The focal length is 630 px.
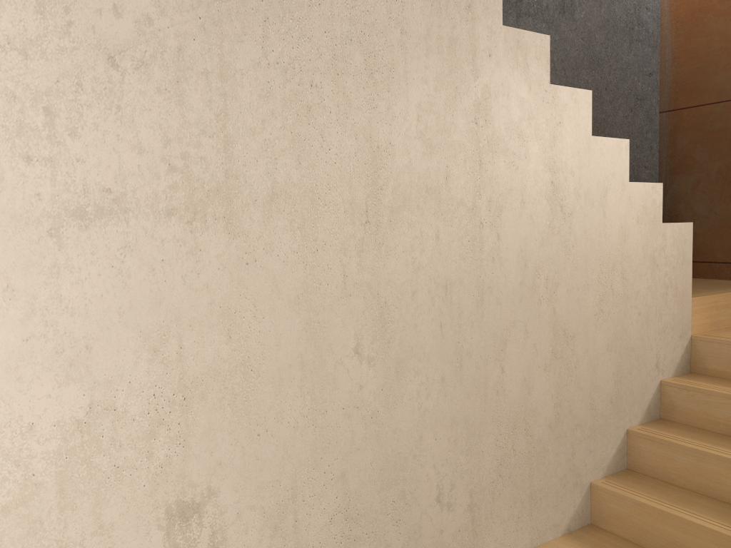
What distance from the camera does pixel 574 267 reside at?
100.0 inches

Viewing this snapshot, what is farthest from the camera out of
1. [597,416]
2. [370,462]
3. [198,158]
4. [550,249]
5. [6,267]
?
[597,416]

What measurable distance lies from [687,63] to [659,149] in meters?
0.55

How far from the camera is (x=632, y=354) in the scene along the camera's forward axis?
110 inches

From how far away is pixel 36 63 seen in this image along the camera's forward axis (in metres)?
1.46

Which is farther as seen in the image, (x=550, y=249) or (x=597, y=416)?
(x=597, y=416)

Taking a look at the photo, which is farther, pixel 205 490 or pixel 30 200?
pixel 205 490

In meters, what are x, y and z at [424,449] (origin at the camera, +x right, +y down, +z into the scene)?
(0.20, 0.60, 2.16)

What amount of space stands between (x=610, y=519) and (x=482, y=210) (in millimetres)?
1407

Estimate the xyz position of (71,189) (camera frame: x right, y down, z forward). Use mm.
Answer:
(-702, -202, 1514)

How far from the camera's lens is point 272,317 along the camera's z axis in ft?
5.97

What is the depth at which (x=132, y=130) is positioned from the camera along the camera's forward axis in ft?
5.19

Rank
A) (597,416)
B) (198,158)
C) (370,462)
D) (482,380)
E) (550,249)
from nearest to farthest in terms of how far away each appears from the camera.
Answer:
(198,158) < (370,462) < (482,380) < (550,249) < (597,416)

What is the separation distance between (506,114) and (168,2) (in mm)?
1221

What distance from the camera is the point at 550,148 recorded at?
2.43 metres

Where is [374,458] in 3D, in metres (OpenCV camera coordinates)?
(0.03, 0.60, 2.04)

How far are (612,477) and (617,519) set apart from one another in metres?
0.19

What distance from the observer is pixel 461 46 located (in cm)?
216

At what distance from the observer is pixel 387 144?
6.60 feet

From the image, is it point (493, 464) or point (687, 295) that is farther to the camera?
point (687, 295)

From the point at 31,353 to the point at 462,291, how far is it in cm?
135

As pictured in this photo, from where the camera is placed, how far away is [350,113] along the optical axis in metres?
1.93

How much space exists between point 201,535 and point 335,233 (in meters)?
0.93
